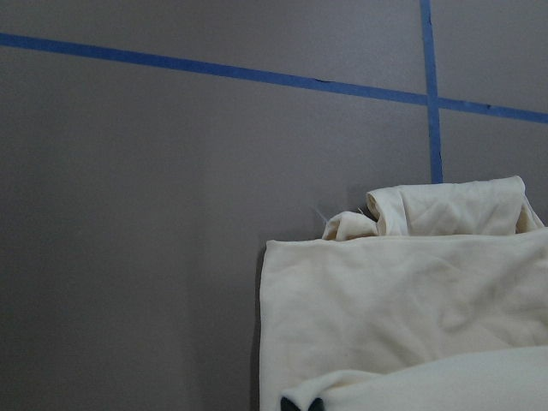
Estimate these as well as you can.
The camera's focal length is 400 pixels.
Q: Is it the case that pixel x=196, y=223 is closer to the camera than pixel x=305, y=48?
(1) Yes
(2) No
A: 1
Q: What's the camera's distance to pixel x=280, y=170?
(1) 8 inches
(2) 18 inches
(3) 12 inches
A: 3
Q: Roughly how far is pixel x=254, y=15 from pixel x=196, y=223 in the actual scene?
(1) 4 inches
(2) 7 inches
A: 2
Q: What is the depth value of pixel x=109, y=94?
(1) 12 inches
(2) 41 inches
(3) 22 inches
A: 1
